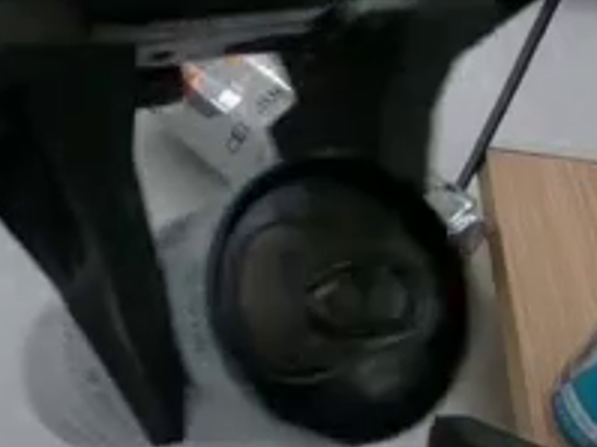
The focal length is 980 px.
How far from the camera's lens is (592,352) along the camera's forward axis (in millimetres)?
342

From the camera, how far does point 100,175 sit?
0.183 meters

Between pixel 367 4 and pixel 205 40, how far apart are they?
0.038 m

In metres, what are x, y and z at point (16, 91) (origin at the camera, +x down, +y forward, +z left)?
(-0.024, 0.173, 0.051)

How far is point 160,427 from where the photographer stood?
189mm

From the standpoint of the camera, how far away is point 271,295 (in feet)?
0.594

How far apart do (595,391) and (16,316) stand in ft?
0.706

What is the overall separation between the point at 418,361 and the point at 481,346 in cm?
25.5

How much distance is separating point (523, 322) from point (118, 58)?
24.5 centimetres

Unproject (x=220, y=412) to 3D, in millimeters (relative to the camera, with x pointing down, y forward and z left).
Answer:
(36, 185, 15)

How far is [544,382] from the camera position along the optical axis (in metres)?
0.372

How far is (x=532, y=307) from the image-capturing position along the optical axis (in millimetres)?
396

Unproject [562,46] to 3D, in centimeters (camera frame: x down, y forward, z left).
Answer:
(-9.8, 61.0, -14.2)

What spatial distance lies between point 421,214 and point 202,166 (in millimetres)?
289

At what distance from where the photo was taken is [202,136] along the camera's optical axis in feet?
1.464

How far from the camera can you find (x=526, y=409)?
0.365 m

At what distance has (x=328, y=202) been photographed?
0.188 m
